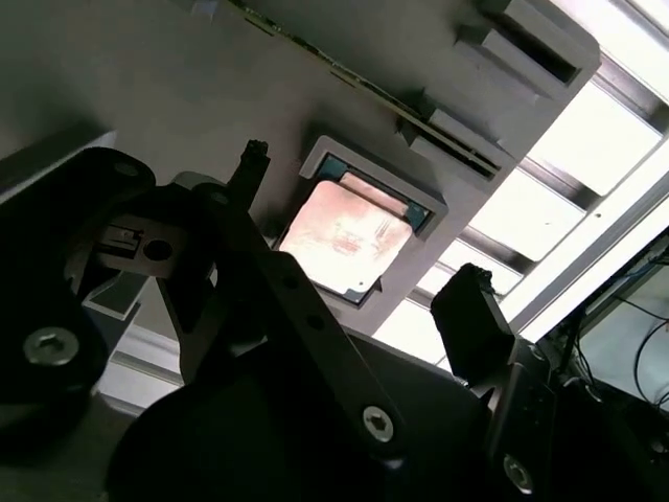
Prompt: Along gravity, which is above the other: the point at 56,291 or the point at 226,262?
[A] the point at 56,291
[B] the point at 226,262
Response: [A] the point at 56,291

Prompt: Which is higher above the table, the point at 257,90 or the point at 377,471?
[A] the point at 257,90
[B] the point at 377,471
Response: [B] the point at 377,471

